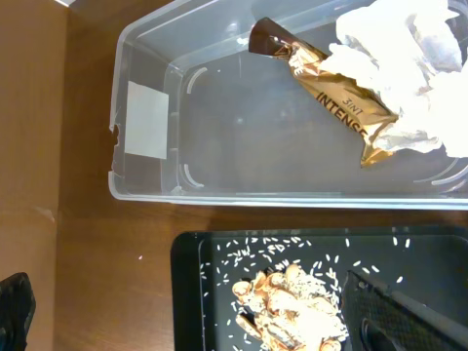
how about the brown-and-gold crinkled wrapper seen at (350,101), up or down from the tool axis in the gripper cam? Up.
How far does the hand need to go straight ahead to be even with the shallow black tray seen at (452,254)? 11 centimetres.
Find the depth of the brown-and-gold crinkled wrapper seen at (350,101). 26 centimetres.
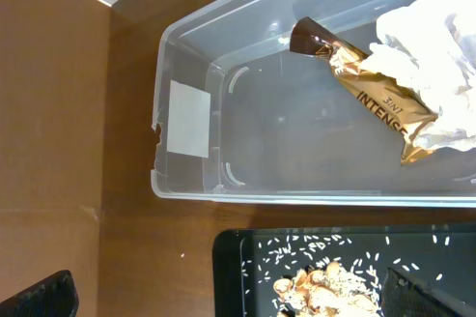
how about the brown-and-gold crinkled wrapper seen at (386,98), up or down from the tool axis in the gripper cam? Up.
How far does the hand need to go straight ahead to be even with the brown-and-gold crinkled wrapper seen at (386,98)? 19 centimetres.
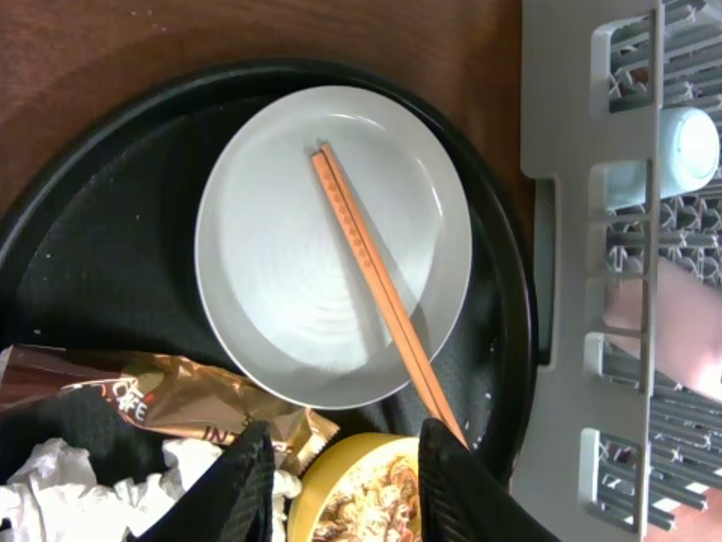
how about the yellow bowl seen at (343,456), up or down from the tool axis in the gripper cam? Down.
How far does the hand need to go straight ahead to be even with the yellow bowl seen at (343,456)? 13 centimetres.
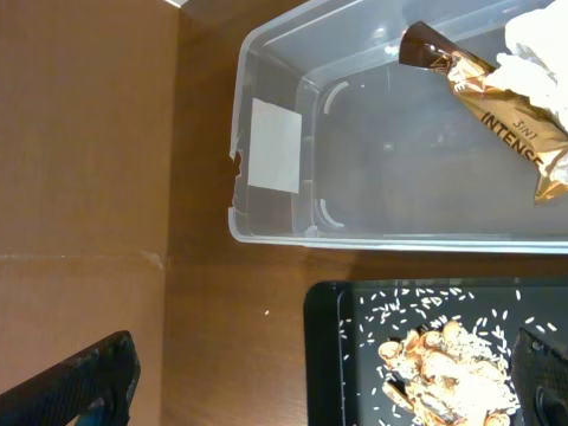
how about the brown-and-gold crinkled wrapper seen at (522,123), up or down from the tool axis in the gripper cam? Up.
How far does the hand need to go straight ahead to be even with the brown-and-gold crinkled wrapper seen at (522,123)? 19 centimetres.
